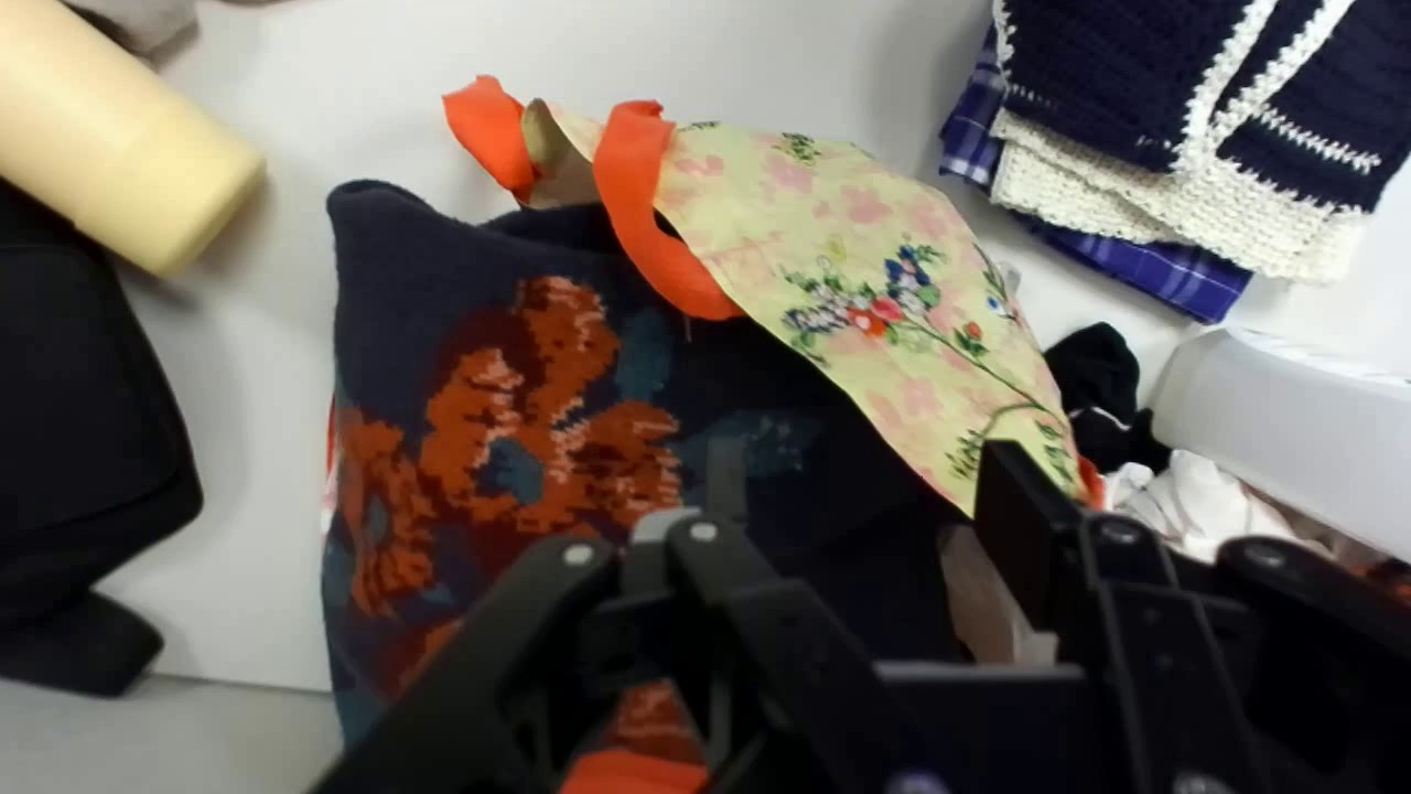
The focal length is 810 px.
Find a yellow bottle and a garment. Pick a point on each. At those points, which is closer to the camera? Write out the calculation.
Yellow bottle: at (115, 150), depth: about 41.4 cm
Garment: at (1173, 271), depth: about 55.7 cm
Comparison: 41.4 < 55.7
Answer: yellow bottle
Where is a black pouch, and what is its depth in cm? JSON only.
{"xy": [100, 486], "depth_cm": 49.3}
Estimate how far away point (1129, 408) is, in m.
0.569
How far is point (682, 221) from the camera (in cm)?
29.8
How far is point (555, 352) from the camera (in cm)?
33.8
